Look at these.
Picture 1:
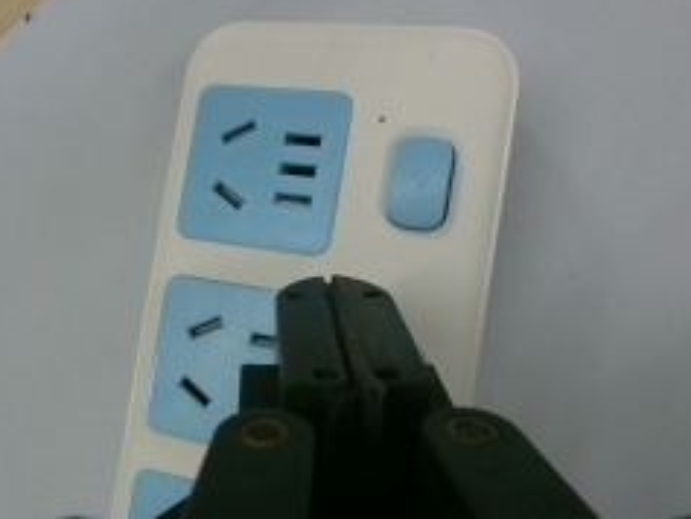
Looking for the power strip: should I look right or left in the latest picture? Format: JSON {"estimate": "right"}
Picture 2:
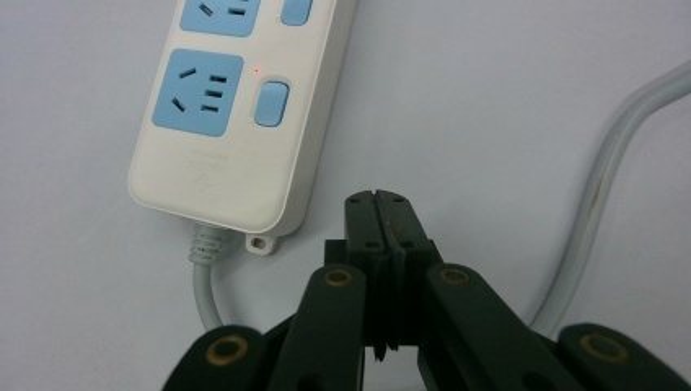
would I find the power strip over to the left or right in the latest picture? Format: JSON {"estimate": "left"}
